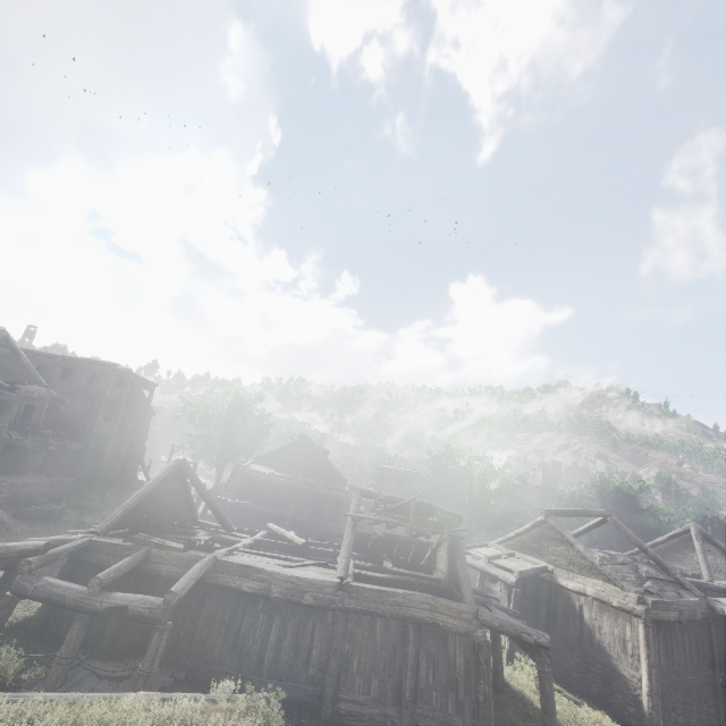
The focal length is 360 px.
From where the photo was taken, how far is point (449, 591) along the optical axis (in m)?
14.3

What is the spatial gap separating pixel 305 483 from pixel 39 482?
58.5 ft

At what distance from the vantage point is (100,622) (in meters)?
11.9

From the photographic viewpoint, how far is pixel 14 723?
14.4 ft

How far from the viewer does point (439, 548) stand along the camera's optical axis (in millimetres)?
18453

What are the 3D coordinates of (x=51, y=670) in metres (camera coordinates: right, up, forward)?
(-8.25, -8.16, 9.62)

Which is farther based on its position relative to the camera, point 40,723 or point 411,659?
point 411,659

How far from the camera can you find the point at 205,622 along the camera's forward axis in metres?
11.9

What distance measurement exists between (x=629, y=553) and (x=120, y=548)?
112 ft

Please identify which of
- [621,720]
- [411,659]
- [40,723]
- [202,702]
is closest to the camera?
[40,723]

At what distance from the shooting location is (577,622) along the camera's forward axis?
17.6 m

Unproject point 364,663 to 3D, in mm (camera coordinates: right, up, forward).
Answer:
(54, -9570, 11578)

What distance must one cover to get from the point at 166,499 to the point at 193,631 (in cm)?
771

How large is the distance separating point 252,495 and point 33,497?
14.1 metres

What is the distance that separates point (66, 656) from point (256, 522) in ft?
68.8

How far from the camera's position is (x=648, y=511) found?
3422 centimetres

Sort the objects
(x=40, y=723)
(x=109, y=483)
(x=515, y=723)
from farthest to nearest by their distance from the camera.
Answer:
(x=109, y=483) → (x=515, y=723) → (x=40, y=723)

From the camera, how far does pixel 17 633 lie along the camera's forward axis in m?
11.6

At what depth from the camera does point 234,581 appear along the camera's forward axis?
12.3m

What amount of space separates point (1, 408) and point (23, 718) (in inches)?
972

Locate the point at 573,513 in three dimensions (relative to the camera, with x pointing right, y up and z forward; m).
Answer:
(12.05, -8.60, 20.78)

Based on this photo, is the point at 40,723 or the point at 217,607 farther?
the point at 217,607

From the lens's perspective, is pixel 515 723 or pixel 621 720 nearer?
pixel 515 723
